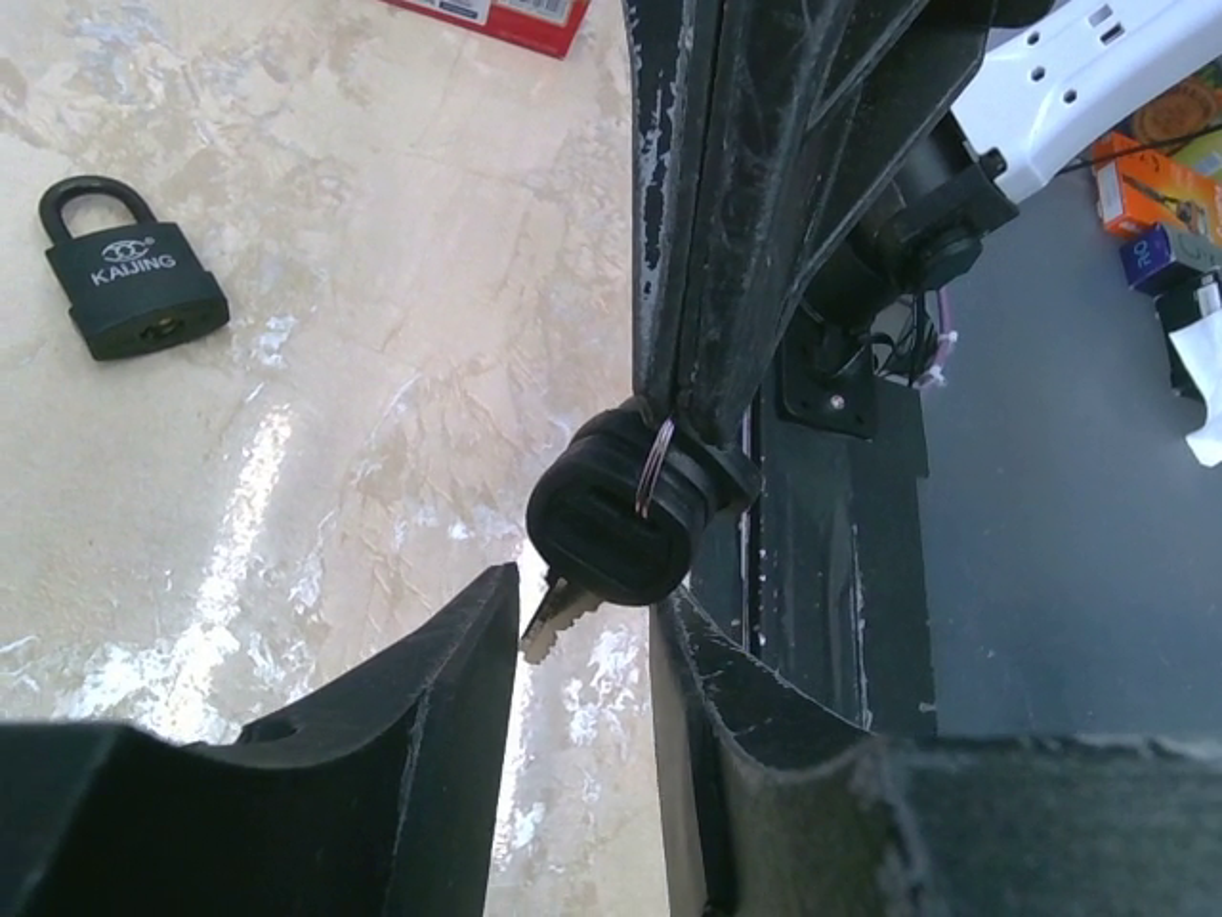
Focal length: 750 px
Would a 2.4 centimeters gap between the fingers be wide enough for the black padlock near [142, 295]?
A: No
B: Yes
A: No
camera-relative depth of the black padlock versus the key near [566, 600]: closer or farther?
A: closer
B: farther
B: farther
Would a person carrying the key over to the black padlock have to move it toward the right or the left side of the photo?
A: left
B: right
A: left
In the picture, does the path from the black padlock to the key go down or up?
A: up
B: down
B: down
